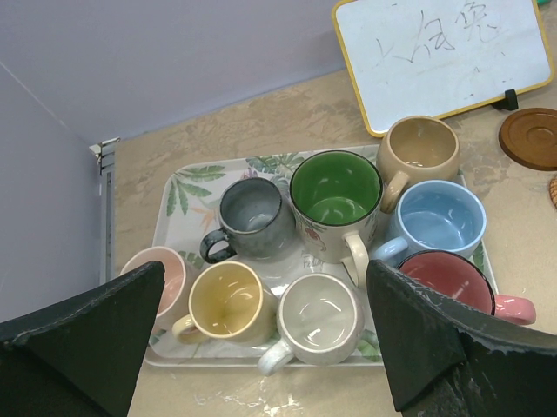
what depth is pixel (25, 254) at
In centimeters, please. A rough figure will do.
43 centimeters from the camera.
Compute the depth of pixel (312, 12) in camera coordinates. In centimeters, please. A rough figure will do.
About 55 centimeters from the camera.
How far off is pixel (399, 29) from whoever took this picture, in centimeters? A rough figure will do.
About 50 centimeters.
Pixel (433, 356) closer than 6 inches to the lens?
Yes.
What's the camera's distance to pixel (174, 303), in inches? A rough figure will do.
About 14 inches.
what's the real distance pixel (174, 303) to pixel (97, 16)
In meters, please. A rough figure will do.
I'd say 0.42 meters.
